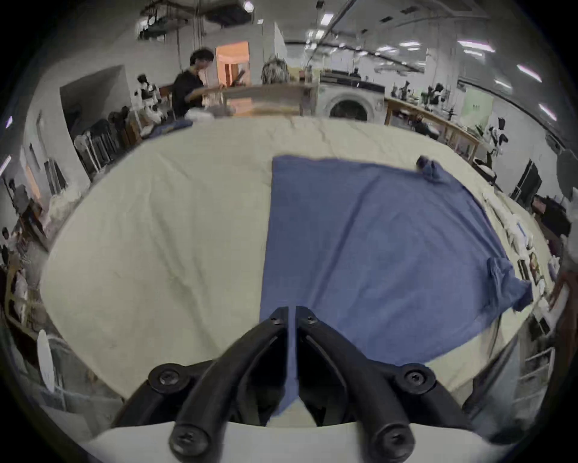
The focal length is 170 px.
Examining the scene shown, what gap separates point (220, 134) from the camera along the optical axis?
56.0cm

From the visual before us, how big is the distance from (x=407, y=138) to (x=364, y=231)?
0.78 m

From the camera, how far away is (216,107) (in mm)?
1378

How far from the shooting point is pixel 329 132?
58.4 centimetres

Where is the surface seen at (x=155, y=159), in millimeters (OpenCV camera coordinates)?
(-466, -253, 443)

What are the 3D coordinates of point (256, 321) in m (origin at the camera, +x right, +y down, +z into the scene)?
(-0.040, 0.106, 0.185)

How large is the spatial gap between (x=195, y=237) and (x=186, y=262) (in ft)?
0.15

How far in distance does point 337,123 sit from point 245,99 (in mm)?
1122

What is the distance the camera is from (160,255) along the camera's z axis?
0.735 feet

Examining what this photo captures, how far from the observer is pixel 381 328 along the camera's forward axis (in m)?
0.18

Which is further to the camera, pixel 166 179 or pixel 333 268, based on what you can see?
pixel 166 179

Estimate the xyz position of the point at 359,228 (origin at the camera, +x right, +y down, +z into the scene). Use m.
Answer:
(0.120, -0.005, 0.277)

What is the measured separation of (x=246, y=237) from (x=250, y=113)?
1689 mm

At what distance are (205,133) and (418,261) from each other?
814mm

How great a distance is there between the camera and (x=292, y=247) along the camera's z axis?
25.1 centimetres

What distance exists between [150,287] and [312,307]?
0.23 meters

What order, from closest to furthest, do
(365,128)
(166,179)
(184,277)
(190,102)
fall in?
(184,277), (166,179), (365,128), (190,102)

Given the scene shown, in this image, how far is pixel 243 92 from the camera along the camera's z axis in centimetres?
115.9

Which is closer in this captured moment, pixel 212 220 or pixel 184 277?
pixel 184 277

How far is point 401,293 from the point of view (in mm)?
205

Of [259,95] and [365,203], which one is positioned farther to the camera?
[259,95]

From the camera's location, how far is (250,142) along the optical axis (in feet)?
1.61

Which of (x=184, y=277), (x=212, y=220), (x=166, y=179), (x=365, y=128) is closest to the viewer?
(x=184, y=277)
